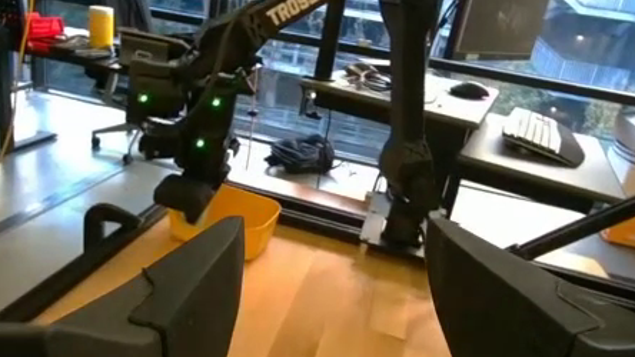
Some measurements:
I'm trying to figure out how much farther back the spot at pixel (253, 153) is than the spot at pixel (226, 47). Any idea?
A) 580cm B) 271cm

B) 271cm

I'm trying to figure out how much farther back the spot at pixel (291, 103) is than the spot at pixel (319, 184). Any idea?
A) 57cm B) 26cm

A) 57cm

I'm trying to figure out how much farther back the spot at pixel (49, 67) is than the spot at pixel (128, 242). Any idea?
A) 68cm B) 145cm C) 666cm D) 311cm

D) 311cm

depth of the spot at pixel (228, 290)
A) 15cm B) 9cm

B) 9cm

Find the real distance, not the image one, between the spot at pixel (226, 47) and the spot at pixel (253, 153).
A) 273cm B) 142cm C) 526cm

A) 273cm

